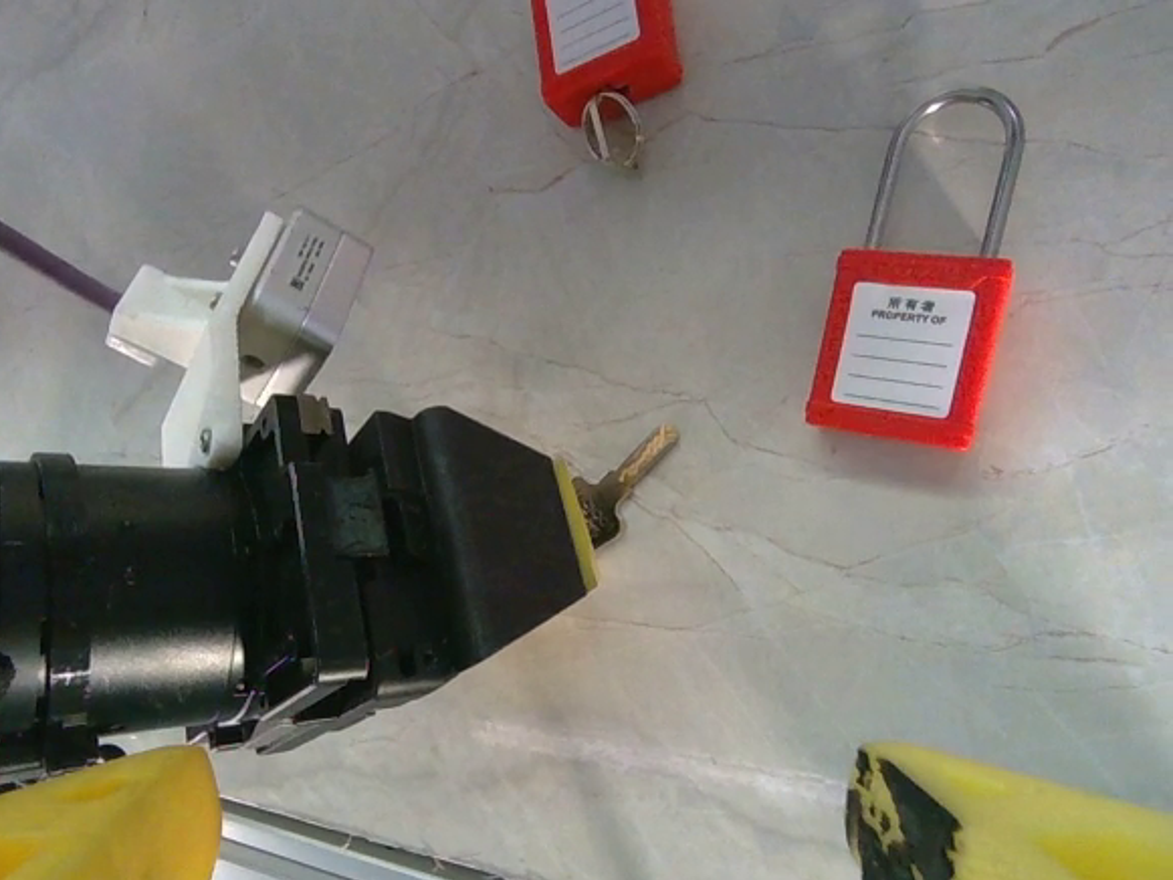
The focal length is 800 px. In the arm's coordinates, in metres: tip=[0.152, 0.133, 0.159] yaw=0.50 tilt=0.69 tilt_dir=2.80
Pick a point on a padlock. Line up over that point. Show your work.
Padlock: pixel (911, 344)
Where the gripper would land: (783, 625)
Error right in the picture: about 0.036 m
Error up in the picture: about 0.073 m
Picture right, in the arm's axes = (cos(yaw), sin(yaw)) = (cos(0.50), sin(0.50)) = (0.878, 0.479)
Picture up, in the arm's axes = (-sin(yaw), cos(yaw)) = (-0.479, 0.878)
Move = error right * picture right + error up * picture up = 0.036 * (0.878, 0.479) + 0.073 * (-0.479, 0.878) = (-0.003, 0.081) m
Goal = tip + move = (0.152, 0.133) + (-0.003, 0.081) = (0.149, 0.214) m
Length of the move = sqrt((-0.003)^2 + 0.081^2) = 0.081 m
Lined up before the move (within 0.02 m)? 0.081 >= 0.02, so no
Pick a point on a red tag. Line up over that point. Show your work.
Red tag: pixel (604, 41)
Where the gripper would land: (783, 625)
Error right in the picture: about -0.041 m
Error up in the picture: about 0.169 m
Picture right, in the arm's axes = (cos(yaw), sin(yaw)) = (cos(0.50), sin(0.50)) = (0.878, 0.479)
Picture up, in the arm's axes = (-sin(yaw), cos(yaw)) = (-0.479, 0.878)
Move = error right * picture right + error up * picture up = -0.041 * (0.878, 0.479) + 0.169 * (-0.479, 0.878) = (-0.117, 0.129) m
Goal = tip + move = (0.152, 0.133) + (-0.117, 0.129) = (0.035, 0.262) m
Length of the move = sqrt((-0.117)^2 + 0.129^2) = 0.174 m
Lined up before the move (within 0.02 m)? 0.174 >= 0.02, so no
